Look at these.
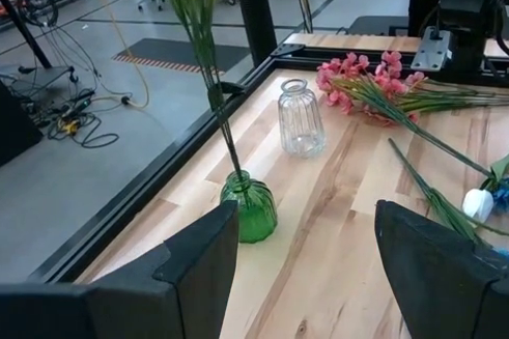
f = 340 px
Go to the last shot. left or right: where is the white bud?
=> Right
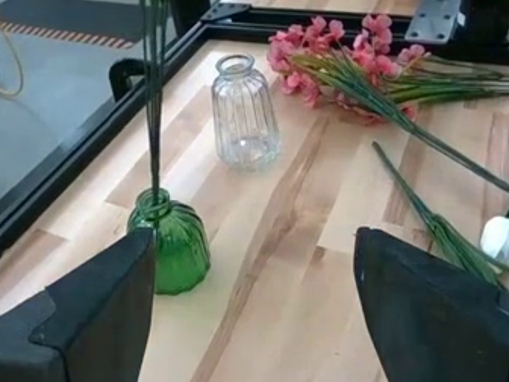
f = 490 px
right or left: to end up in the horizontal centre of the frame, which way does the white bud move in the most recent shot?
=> Left
